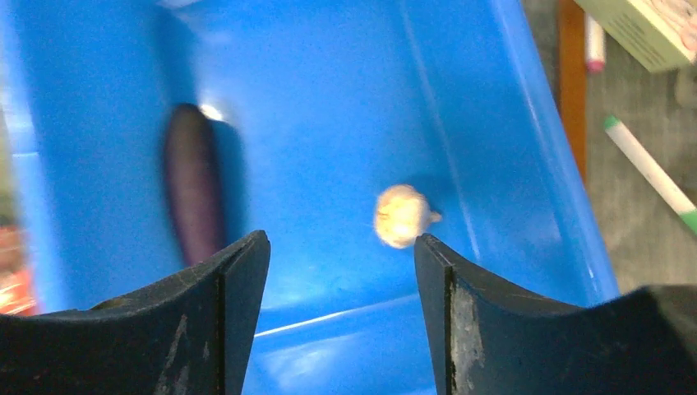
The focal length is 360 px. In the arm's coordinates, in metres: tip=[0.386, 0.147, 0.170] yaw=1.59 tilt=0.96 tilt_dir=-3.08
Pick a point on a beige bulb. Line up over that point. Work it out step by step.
Beige bulb: pixel (403, 216)
Going straight down, the gripper lands at: (361, 234)
Error right in the image ~ 0.033 m
Error up in the image ~ 0.013 m
Image right, in the arm's axes = (cos(yaw), sin(yaw)) = (cos(1.59), sin(1.59)) = (-0.019, 1.000)
Image up, in the arm's axes = (-sin(yaw), cos(yaw)) = (-1.000, -0.019)
Move = error right * image right + error up * image up = 0.033 * (-0.019, 1.000) + 0.013 * (-1.000, -0.019) = (-0.014, 0.033) m
New position = tip + move = (0.386, 0.147) + (-0.014, 0.033) = (0.372, 0.180) m
Distance to move = sqrt((-0.014)**2 + 0.033**2) = 0.036 m
Lined up to begin with (within 0.02 m)? 0.036 >= 0.02, so no
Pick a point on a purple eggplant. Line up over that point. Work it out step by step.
Purple eggplant: pixel (195, 185)
Going straight down, the gripper lands at: (361, 234)
Error right in the image ~ -0.131 m
Error up in the image ~ 0.039 m
Image right, in the arm's axes = (cos(yaw), sin(yaw)) = (cos(1.59), sin(1.59)) = (-0.019, 1.000)
Image up, in the arm's axes = (-sin(yaw), cos(yaw)) = (-1.000, -0.019)
Move = error right * image right + error up * image up = -0.131 * (-0.019, 1.000) + 0.039 * (-1.000, -0.019) = (-0.037, -0.132) m
New position = tip + move = (0.386, 0.147) + (-0.037, -0.132) = (0.349, 0.015) m
Distance to move = sqrt((-0.037)**2 + (-0.132)**2) = 0.137 m
Lined up to begin with (within 0.02 m)? 0.137 >= 0.02, so no
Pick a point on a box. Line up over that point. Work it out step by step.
Box: pixel (649, 29)
Going straight down, the gripper lands at: (361, 234)
Error right in the image ~ 0.215 m
Error up in the image ~ 0.149 m
Image right, in the arm's axes = (cos(yaw), sin(yaw)) = (cos(1.59), sin(1.59)) = (-0.019, 1.000)
Image up, in the arm's axes = (-sin(yaw), cos(yaw)) = (-1.000, -0.019)
Move = error right * image right + error up * image up = 0.215 * (-0.019, 1.000) + 0.149 * (-1.000, -0.019) = (-0.153, 0.212) m
New position = tip + move = (0.386, 0.147) + (-0.153, 0.212) = (0.233, 0.359) m
Distance to move = sqrt((-0.153)**2 + 0.212**2) = 0.261 m
Lined up to begin with (within 0.02 m)? 0.261 >= 0.02, so no
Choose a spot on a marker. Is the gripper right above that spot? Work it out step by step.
Marker: pixel (649, 173)
Going straight down, the gripper lands at: (361, 234)
Error right in the image ~ 0.236 m
Error up in the image ~ 0.048 m
Image right, in the arm's axes = (cos(yaw), sin(yaw)) = (cos(1.59), sin(1.59)) = (-0.019, 1.000)
Image up, in the arm's axes = (-sin(yaw), cos(yaw)) = (-1.000, -0.019)
Move = error right * image right + error up * image up = 0.236 * (-0.019, 1.000) + 0.048 * (-1.000, -0.019) = (-0.052, 0.235) m
New position = tip + move = (0.386, 0.147) + (-0.052, 0.235) = (0.334, 0.382) m
Distance to move = sqrt((-0.052)**2 + 0.235**2) = 0.241 m
Lined up (within 0.02 m)? 0.241 >= 0.02, so no
